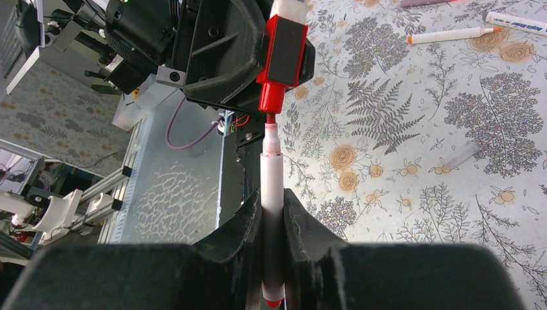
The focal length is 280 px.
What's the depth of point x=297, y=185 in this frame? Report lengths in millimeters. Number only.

435

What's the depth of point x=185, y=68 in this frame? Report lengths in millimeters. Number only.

176

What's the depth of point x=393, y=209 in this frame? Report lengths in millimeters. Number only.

332

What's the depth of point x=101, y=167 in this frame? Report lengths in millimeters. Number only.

2121

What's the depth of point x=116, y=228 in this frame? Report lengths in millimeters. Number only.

723

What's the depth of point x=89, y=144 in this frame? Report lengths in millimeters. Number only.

2122

